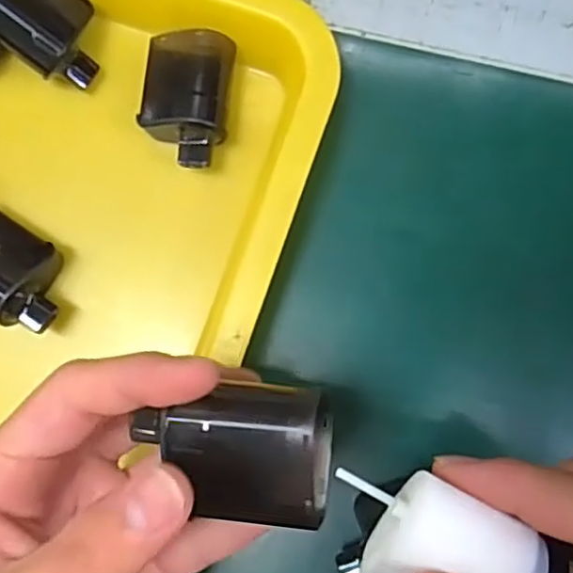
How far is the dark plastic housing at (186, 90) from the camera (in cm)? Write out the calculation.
Endpoints: (198, 29), (181, 167)
Actual size ≈ 6.0 cm
Size in pixels = √((198 - 181)² + (167 - 29)²) = 139 px
Focal length ≈ 660 px
Depth = focal length × actual size / size in pixels = 660 × 6.0 / 139 = 28.5 cm
